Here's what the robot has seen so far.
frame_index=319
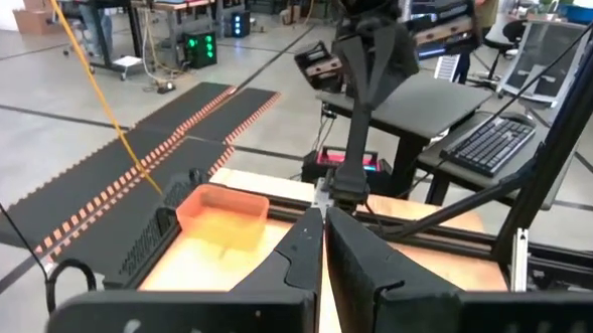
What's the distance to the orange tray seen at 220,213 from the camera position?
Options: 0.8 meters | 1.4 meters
0.8 meters
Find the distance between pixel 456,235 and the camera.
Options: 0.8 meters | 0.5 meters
0.8 meters
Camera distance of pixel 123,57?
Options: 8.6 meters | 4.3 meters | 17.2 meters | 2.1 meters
4.3 meters
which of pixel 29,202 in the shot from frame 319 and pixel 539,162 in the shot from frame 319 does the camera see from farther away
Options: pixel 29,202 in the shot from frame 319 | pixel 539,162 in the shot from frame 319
pixel 29,202 in the shot from frame 319
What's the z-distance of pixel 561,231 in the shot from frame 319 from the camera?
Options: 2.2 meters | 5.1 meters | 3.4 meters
2.2 meters
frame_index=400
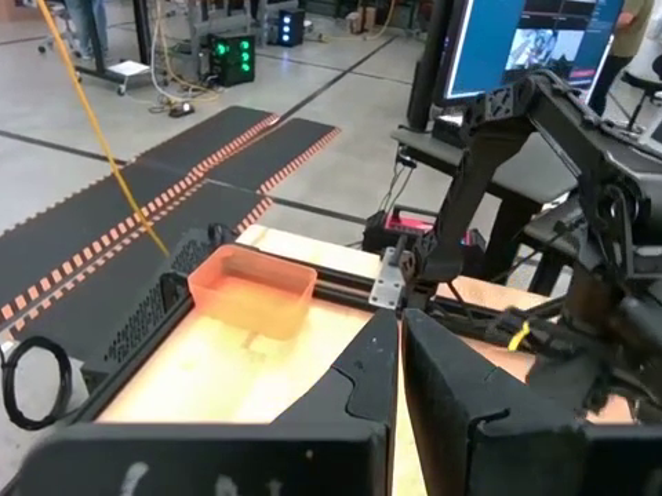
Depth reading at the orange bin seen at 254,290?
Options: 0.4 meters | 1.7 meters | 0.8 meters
0.8 meters
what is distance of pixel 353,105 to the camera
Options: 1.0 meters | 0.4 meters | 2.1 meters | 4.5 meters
4.5 meters
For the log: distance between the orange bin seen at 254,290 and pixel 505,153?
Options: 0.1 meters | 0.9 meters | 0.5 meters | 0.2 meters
0.5 meters
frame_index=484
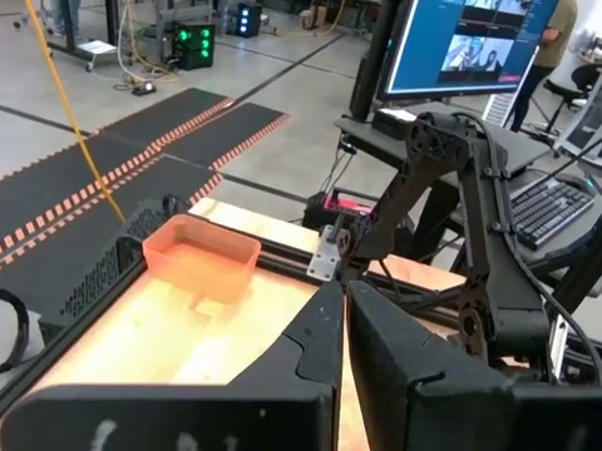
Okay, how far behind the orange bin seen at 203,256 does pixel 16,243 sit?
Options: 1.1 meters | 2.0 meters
1.1 meters
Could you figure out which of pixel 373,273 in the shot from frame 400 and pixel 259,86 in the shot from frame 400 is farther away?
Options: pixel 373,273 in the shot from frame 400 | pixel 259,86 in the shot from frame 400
pixel 259,86 in the shot from frame 400
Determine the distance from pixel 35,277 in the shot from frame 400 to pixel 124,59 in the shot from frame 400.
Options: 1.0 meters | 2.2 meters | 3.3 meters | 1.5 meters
3.3 meters
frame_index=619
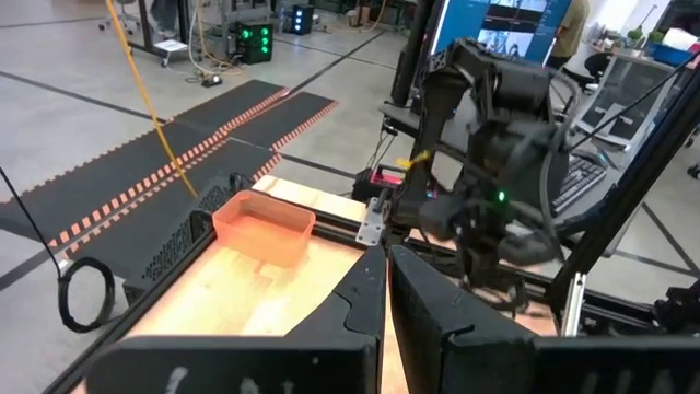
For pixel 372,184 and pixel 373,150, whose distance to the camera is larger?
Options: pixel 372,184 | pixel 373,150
pixel 373,150
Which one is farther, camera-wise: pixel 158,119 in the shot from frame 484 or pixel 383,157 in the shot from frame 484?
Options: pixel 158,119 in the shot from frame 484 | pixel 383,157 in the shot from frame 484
pixel 158,119 in the shot from frame 484
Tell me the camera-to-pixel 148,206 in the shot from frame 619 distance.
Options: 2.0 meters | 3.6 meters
2.0 meters
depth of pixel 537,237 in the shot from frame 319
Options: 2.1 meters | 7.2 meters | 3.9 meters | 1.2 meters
2.1 meters
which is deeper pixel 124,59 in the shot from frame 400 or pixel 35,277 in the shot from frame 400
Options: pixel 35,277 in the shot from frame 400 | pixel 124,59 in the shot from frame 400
pixel 124,59 in the shot from frame 400
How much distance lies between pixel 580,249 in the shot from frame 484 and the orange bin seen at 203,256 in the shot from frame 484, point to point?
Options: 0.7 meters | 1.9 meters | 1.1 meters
0.7 meters
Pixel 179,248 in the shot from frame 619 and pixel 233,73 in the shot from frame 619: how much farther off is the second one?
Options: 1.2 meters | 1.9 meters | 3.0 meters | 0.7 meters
3.0 meters
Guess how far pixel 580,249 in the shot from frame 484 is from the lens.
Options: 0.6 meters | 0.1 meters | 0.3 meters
0.6 meters
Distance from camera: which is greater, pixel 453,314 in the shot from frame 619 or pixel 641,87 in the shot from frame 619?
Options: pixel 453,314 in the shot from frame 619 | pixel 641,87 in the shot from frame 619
pixel 641,87 in the shot from frame 619
